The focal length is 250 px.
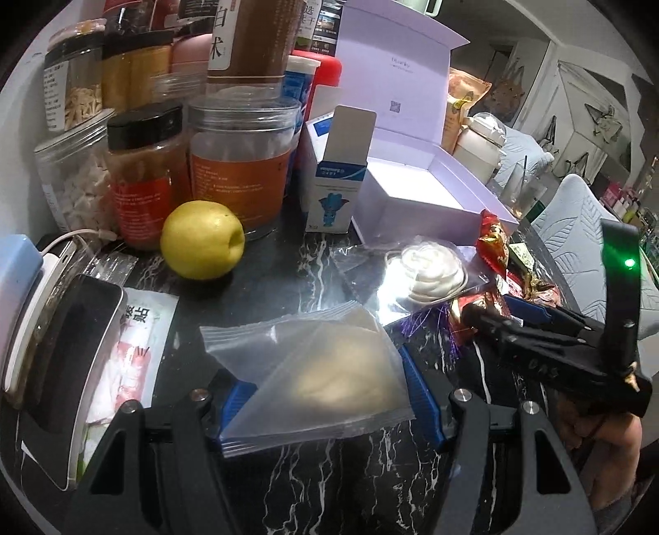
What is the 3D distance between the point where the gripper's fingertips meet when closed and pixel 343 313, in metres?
0.019

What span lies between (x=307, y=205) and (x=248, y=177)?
0.066m

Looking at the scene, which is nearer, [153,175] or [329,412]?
[329,412]

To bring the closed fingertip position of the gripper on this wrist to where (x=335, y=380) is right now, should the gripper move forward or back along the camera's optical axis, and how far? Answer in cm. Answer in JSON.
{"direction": "back", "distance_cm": 3.2}

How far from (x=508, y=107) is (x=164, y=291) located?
8.294ft

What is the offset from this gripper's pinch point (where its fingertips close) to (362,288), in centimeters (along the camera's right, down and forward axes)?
(2.7, -2.7, 6.1)

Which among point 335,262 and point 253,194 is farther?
point 335,262

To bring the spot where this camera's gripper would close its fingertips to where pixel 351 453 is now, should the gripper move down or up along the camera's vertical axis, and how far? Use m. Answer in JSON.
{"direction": "down", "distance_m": 0.065}

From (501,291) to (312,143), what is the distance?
0.810ft

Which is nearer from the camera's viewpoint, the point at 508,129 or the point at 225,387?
the point at 225,387

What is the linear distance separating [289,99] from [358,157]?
71 mm

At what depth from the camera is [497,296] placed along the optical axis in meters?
0.200

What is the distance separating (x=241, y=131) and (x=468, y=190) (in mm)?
350

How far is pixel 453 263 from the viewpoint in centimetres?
20.5

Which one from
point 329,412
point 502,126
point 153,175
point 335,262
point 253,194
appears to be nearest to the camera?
point 329,412

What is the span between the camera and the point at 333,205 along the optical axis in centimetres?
20.8

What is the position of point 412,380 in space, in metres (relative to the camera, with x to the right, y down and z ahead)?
(0.034, 0.041, 0.091)

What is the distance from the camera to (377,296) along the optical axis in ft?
0.614

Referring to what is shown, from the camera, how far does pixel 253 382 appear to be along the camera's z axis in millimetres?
88

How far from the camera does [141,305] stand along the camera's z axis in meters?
0.139

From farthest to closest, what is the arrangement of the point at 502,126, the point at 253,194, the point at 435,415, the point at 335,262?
the point at 502,126 > the point at 335,262 > the point at 253,194 > the point at 435,415

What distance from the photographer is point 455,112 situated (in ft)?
1.167

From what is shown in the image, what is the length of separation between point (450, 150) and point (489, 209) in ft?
0.587

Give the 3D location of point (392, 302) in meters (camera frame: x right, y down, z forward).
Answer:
(0.048, 0.018, 0.185)

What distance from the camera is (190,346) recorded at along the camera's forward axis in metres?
0.136

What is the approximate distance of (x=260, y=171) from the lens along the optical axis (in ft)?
0.524

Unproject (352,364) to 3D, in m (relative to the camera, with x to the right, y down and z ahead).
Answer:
(0.011, 0.037, 0.105)
